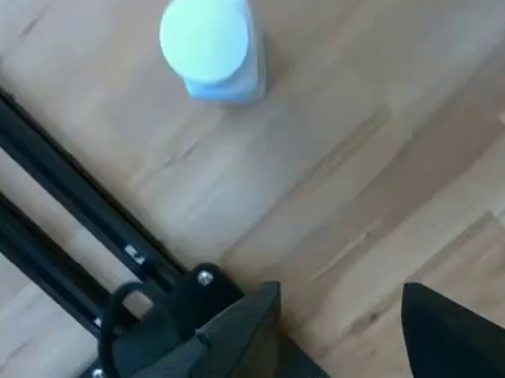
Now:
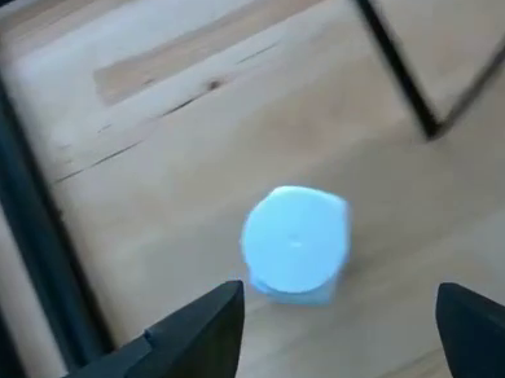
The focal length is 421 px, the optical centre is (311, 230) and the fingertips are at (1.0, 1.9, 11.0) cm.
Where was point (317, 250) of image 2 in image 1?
[226, 30]
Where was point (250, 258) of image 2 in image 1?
[176, 63]
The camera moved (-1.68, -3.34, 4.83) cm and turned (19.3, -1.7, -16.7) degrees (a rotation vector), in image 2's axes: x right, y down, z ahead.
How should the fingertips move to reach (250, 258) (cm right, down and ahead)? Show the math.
Match in image 1: (176, 63)
Lens distortion: small
Corrected for the turn = (176, 63) rotated by (-19.3, 1.7, 16.7) degrees = (229, 185)
Shift in y = 185 - 258 = -73 px
Pixels from centre = 185 - 230 = -45 px
Depth = (focal length * move down - pixels from centre * move ahead) / shift = (421 * (-3.34) - (-45) * 4.83) / (-73) = (-1406.14 - (-217.35)) / (-73) = -1188.79 / (-73) = 16.3 cm
Right of the camera = (x - centre x) * depth / focal length = (250 - 311) * 16.3 / 421 = -2.4 cm
Down from the camera = (y - centre y) * depth / focal length = (258 - 230) * 16.3 / 421 = 1.1 cm
From the fingertips = (right, down, depth) - fingertips = (-2.4, 1.1, 16.3) - (1.0, 1.9, 11.0) = (-3.4, -0.8, 5.3) cm
Between the fingers? no
